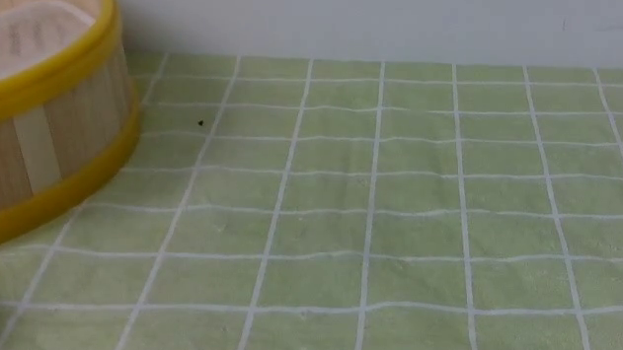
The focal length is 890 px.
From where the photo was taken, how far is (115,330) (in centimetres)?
36.7

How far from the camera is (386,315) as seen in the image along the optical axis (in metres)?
0.368

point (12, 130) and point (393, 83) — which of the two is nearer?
point (12, 130)

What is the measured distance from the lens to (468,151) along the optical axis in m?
0.498

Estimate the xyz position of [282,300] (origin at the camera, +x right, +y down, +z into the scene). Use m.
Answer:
(-0.012, 0.053, 0.381)

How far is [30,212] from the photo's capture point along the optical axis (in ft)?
1.425

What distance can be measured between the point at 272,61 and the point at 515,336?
0.311 metres

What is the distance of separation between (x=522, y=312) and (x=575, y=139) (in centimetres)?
17.2

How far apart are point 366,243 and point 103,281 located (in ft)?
0.384

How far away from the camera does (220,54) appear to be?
621 millimetres

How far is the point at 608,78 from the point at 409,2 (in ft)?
0.460

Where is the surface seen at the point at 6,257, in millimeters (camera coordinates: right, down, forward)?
(-133, 37, 415)

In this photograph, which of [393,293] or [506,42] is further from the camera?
[506,42]

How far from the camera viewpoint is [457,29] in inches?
23.48

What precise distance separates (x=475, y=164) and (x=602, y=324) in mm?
146

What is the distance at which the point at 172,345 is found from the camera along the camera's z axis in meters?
0.357

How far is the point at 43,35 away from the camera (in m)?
0.545

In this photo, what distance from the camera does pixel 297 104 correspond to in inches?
21.86

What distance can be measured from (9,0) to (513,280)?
0.353 m

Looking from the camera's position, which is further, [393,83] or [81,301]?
[393,83]

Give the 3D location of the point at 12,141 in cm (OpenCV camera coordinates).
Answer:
(-13.1, -1.4, 42.0)
